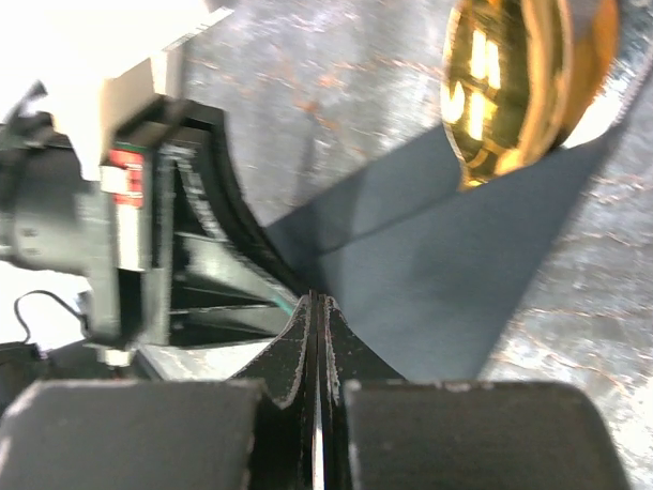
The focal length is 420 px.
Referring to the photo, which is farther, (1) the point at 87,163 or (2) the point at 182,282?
(2) the point at 182,282

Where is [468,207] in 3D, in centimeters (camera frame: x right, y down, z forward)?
(5.3, -1.4, 15.5)

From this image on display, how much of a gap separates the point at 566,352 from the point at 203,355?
0.273 m

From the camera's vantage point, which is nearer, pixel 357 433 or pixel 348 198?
pixel 357 433

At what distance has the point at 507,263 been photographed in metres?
0.149

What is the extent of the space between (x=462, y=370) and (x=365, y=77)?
128 mm

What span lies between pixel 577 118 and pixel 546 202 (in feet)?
0.089

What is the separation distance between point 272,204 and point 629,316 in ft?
0.554

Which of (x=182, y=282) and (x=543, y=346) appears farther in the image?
(x=182, y=282)

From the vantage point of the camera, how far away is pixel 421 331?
182 mm

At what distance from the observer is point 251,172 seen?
0.241 m

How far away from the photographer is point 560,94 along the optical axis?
0.122 m

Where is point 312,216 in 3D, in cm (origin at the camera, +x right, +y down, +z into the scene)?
(-0.7, -1.4, 21.4)

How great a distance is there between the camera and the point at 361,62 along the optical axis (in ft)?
0.569

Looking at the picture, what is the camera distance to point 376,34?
16.6 centimetres

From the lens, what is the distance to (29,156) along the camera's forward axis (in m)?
0.153

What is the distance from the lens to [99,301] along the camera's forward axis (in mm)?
160

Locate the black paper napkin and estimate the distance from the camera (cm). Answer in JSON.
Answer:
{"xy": [434, 279], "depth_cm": 17.2}

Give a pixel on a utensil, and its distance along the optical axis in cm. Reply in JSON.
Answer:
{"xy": [514, 81], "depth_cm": 12.9}
